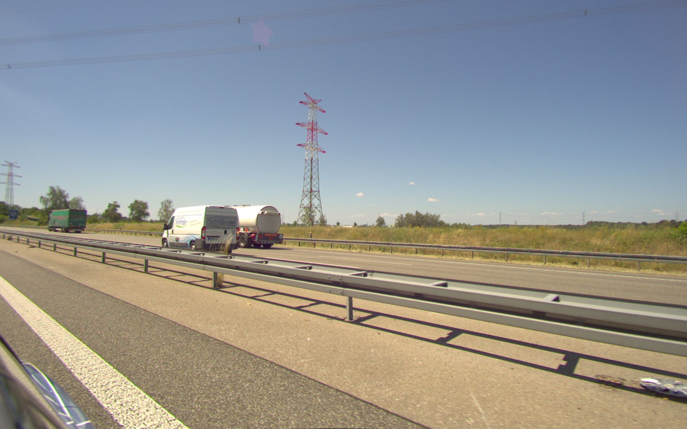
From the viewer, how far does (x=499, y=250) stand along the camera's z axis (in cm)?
2091

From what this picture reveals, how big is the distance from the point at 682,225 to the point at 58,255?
32718mm

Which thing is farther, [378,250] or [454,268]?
[378,250]

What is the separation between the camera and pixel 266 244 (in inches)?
637

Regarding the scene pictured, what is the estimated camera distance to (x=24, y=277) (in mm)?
9256

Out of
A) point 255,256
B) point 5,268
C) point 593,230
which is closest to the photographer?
point 5,268

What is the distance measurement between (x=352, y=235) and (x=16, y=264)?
24.3m

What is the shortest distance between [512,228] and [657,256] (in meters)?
9.61

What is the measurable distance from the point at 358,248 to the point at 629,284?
20717 millimetres

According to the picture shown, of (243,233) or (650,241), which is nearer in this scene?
(243,233)

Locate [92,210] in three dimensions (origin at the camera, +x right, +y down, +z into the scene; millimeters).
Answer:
(-42806, -429, 62119)

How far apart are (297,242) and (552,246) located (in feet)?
55.1

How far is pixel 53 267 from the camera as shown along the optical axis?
11.5 metres

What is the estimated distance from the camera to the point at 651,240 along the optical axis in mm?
19703

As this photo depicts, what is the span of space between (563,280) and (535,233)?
13.9 metres

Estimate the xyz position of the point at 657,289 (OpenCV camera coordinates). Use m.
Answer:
(8.67, 2.01, 9.67)

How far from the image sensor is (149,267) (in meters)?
11.8

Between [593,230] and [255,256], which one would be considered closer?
[255,256]

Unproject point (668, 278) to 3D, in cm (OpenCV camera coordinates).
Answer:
(1252, 239, 1351)

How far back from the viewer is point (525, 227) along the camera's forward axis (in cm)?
2625

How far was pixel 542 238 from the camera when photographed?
2329cm

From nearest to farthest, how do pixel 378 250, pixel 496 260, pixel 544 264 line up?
pixel 544 264
pixel 496 260
pixel 378 250

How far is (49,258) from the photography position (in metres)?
14.6
